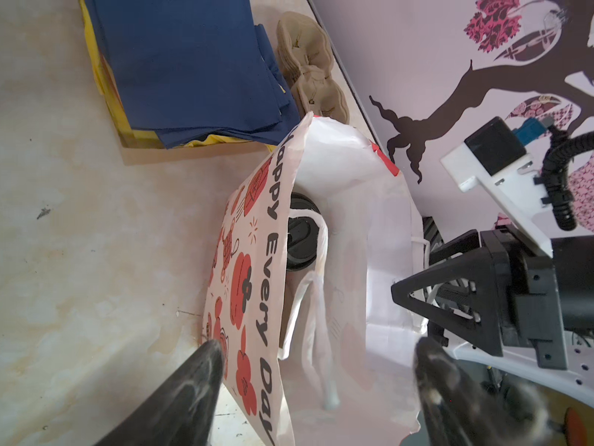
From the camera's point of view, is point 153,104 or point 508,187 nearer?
point 508,187

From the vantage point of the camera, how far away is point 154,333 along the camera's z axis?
335 mm

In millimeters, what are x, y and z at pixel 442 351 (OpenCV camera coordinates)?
(48, 40, 80)

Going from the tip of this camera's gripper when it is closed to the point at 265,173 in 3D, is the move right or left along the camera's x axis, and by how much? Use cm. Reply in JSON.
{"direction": "left", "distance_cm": 3.1}

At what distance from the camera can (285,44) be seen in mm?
415

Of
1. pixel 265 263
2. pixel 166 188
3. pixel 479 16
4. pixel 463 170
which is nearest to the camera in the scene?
pixel 265 263

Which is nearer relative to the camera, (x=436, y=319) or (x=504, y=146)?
(x=504, y=146)

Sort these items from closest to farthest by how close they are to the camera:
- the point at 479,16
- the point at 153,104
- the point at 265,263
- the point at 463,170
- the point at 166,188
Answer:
1. the point at 265,263
2. the point at 463,170
3. the point at 153,104
4. the point at 166,188
5. the point at 479,16

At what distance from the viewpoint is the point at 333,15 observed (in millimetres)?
579

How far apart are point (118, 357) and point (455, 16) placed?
71.8 cm

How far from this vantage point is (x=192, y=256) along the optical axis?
1.194ft

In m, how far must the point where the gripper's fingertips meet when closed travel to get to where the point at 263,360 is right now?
0.053

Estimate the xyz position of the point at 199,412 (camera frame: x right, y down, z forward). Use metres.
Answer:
(-0.031, 0.057, 0.085)

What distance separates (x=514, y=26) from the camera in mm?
376

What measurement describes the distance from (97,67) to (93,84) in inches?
1.34

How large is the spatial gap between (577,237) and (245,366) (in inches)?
9.26

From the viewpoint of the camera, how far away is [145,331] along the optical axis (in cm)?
33.1

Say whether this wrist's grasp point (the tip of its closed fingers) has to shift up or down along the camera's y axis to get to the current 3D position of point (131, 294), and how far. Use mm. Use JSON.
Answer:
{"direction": "down", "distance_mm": 35}

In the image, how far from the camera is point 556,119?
15.67 inches

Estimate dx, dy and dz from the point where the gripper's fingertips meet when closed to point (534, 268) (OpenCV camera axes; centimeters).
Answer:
(13.3, -2.2, 4.0)

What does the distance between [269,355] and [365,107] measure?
0.653 meters

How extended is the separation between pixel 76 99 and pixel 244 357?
1.190 ft

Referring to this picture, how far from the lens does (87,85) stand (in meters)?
0.330

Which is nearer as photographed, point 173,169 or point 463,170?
point 463,170

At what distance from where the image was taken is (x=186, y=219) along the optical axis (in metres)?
0.366

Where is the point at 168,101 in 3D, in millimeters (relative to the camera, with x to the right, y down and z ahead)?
(-160, -143, 322)

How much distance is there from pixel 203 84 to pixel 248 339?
1.083 ft
